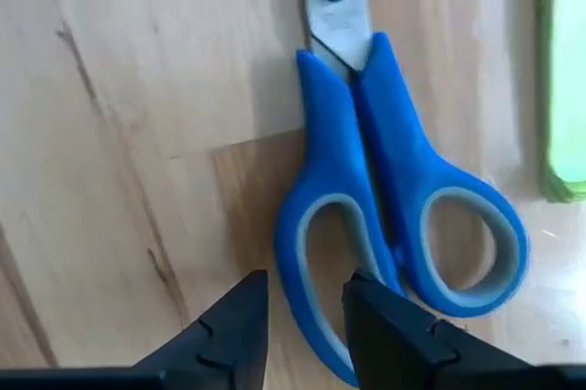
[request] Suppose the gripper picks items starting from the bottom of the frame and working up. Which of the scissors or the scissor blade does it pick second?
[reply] the scissor blade
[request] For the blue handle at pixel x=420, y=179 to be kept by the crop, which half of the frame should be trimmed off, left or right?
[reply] left
